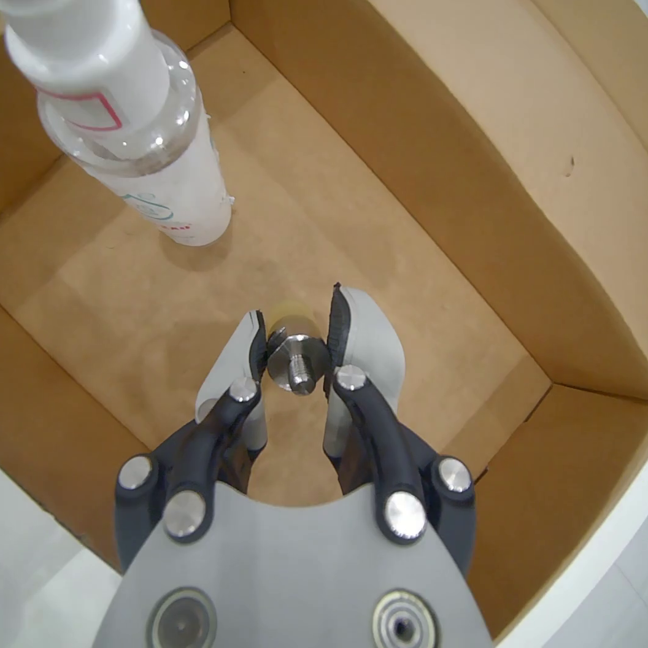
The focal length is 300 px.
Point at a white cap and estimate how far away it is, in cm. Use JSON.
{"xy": [93, 61], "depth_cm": 5.0}
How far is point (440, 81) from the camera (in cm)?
11.0
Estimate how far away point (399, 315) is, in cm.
17.6
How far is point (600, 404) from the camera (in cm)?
15.8
